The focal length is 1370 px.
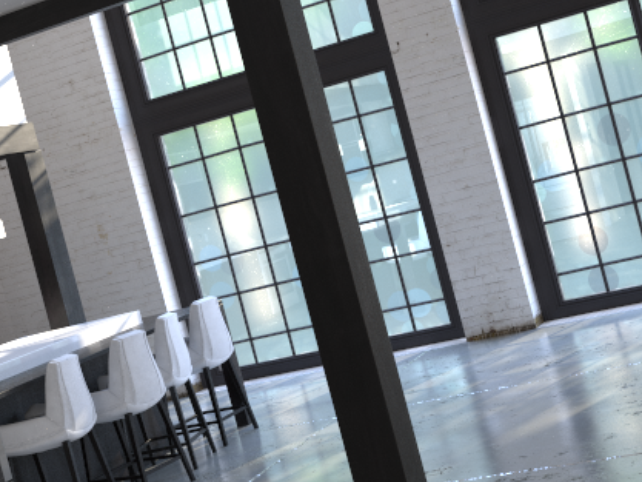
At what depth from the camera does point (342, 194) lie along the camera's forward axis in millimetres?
3911

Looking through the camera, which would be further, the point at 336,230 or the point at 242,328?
the point at 242,328

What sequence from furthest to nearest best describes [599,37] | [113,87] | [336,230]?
[113,87]
[599,37]
[336,230]

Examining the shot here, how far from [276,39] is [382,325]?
88 cm

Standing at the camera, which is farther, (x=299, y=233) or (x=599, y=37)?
(x=599, y=37)

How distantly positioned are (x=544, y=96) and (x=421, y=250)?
1560mm

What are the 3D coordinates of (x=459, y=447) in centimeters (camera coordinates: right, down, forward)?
(71, 105, 707)

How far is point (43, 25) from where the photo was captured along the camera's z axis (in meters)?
4.23

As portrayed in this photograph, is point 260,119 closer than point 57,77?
Yes

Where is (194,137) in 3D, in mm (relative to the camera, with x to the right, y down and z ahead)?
(-1071, -874, 11503)

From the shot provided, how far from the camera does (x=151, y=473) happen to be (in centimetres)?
766

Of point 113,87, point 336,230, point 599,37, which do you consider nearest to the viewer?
point 336,230

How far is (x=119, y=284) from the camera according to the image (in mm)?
11601

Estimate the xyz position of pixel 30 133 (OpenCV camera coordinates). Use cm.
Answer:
(-202, -75, 936)

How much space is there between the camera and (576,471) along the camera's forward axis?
6.03m

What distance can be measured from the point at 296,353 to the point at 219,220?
1.29m

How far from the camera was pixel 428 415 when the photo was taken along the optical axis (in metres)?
8.11

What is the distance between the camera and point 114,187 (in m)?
11.5

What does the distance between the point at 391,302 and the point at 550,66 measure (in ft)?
7.43

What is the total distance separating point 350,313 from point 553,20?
6.85 meters

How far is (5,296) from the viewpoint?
474 inches

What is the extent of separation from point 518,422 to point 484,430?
0.60ft

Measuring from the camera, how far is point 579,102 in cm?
1032
